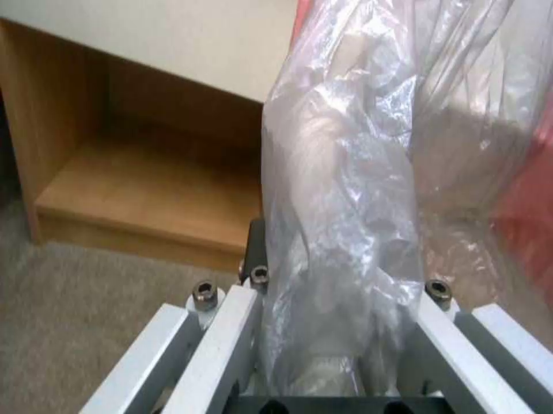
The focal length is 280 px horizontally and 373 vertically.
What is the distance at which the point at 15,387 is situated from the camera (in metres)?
0.361

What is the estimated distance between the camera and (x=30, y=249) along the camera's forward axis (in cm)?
47.1

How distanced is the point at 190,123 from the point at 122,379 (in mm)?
700

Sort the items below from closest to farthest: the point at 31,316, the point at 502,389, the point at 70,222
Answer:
the point at 502,389
the point at 31,316
the point at 70,222

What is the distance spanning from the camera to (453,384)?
67 mm

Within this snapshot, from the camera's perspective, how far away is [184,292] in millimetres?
507

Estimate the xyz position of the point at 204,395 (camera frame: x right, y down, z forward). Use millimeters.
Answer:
(-16, 31, 61)

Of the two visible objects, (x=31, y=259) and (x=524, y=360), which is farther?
(x=31, y=259)

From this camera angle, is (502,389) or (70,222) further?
(70,222)

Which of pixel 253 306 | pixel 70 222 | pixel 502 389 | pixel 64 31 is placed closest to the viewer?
pixel 502 389

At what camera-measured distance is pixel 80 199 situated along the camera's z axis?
482 mm

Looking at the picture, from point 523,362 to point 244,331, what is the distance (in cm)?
7.1

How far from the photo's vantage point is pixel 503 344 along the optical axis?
0.074 metres

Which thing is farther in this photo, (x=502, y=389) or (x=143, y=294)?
(x=143, y=294)

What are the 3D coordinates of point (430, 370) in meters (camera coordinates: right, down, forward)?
(0.040, 0.032, 0.074)

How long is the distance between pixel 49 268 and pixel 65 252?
30mm

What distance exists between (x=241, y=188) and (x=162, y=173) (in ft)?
0.547

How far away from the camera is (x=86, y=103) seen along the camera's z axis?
1.833ft

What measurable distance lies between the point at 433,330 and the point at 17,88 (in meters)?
0.507

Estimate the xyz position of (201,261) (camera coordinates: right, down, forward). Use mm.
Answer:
(-144, 76, 539)

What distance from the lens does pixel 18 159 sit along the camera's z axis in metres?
0.409

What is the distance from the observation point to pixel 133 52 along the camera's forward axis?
351 millimetres

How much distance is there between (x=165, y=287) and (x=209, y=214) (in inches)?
5.02
